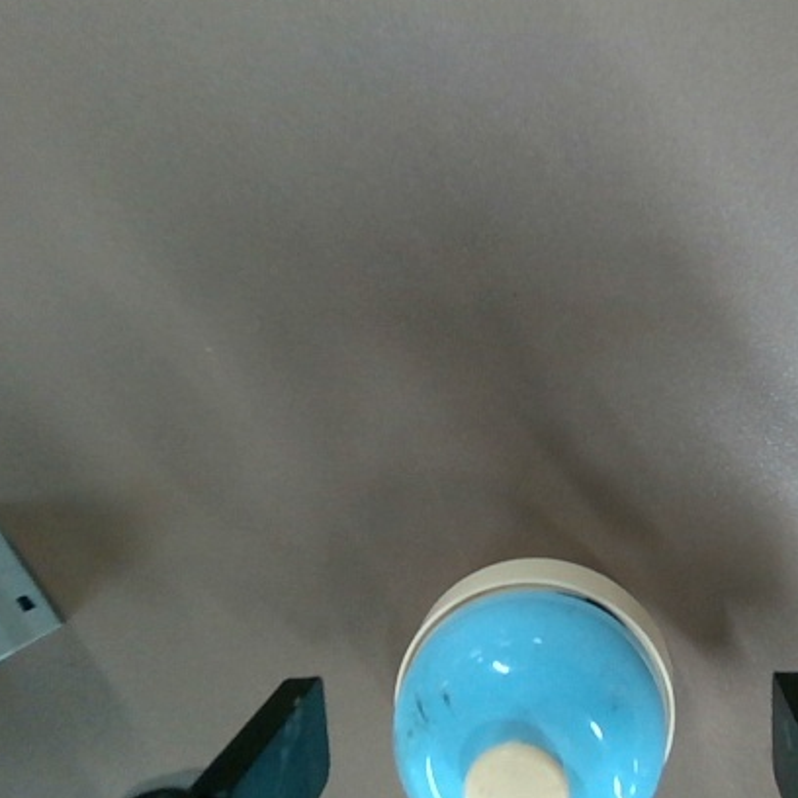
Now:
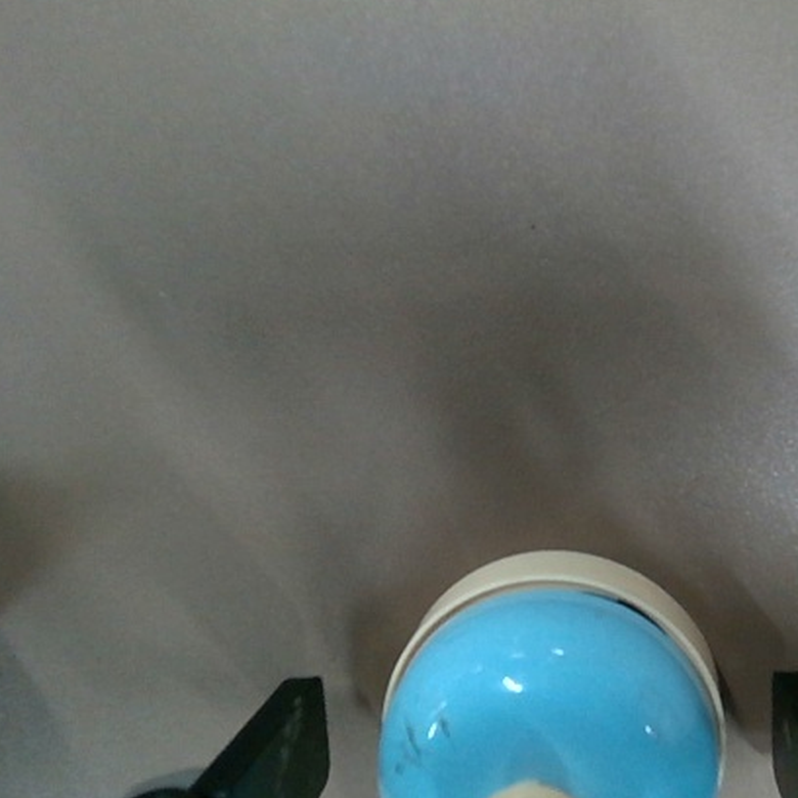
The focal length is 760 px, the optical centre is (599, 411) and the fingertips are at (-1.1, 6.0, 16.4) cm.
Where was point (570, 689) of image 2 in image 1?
[547, 670]
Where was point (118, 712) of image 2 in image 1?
[172, 695]
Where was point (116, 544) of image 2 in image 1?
[169, 555]
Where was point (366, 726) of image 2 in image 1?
[382, 702]
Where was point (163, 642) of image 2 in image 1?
[210, 636]
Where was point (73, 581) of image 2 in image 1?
[133, 586]
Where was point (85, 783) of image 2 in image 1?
[143, 754]
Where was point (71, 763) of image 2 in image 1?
[132, 738]
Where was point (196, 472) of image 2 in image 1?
[237, 494]
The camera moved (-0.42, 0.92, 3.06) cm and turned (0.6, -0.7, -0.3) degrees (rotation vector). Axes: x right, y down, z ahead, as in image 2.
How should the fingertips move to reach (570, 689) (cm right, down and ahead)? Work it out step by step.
Same point in image 1: (547, 670)
Lens distortion: small
Corrected for the turn = (547, 670) rotated by (-0.6, 0.7, 0.3) degrees = (555, 678)
Parallax in x = 555 - 570 = -15 px
Pixels from centre = 555 - 599 = -44 px
Depth = (focal length × move right - pixels from centre × move ahead) / parallax = (760 × (-0.42) - (-44) × 3.06) / (-15) = (-319.2 - (-134.64)) / (-15) = -184.56 / (-15) = 12.3 cm
Right of the camera = (x - centre x) × depth / focal length = (570 - 599) × 12.3 / 760 = -0.5 cm
Down from the camera = (y - centre y) × depth / focal length = (689 - 411) × 12.3 / 760 = 4.5 cm
From the fingertips = (right, down, depth) - fingertips = (-0.5, 4.5, 12.3) - (-1.1, 6.0, 16.4) = (0.6, -1.5, -4.1) cm
Between the fingers? no
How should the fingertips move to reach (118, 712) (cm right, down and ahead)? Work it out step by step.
Same point in image 1: (172, 695)
Lens distortion: small
Corrected for the turn = (172, 695) rotated by (-0.6, 0.7, 0.3) degrees = (181, 700)
Parallax in x = 181 - 118 = 63 px
Pixels from centre = 181 - 599 = -418 px
Depth = (focal length × move right - pixels from centre × move ahead) / parallax = (760 × (-0.42) - (-418) × 3.06) / 63 = (-319.2 - (-1279.08)) / 63 = 959.88 / 63 = 15.2 cm
Right of the camera = (x - centre x) × depth / focal length = (118 - 599) × 15.2 / 760 = -9.6 cm
Down from the camera = (y - centre y) × depth / focal length = (712 - 411) × 15.2 / 760 = 6.0 cm
From the fingertips = (right, down, depth) - fingertips = (-9.6, 6.0, 15.2) - (-1.1, 6.0, 16.4) = (-8.5, 0.0, -1.2) cm
Between the fingers? no
